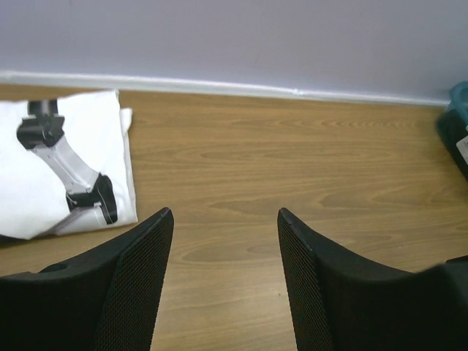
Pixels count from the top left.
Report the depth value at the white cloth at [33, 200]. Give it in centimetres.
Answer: 35.7
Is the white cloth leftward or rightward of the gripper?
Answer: left
